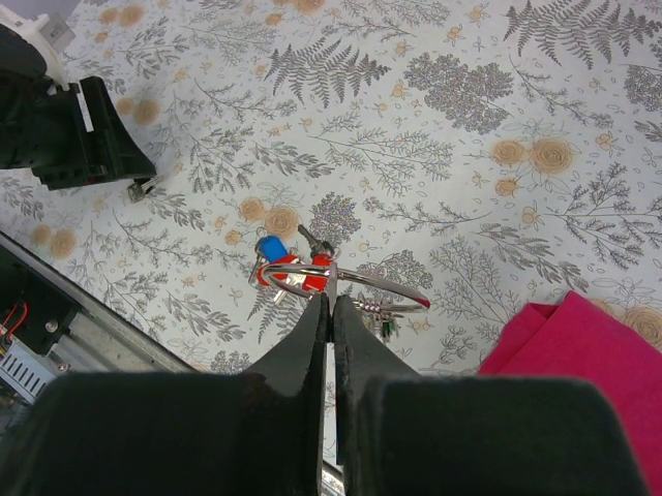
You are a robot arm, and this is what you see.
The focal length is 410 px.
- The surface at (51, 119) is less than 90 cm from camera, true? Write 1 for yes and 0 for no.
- 1
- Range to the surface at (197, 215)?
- The distance between the lens and the surface at (197, 215) is 47.6 cm.
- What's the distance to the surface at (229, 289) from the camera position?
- The distance from the camera to the surface at (229, 289) comes out to 44.1 cm.
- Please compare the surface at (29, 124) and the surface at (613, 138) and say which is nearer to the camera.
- Looking at the surface at (29, 124) and the surface at (613, 138), the camera sits closer to the surface at (29, 124).
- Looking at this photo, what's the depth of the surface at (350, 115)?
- The camera sees the surface at (350, 115) at a depth of 46.9 cm.
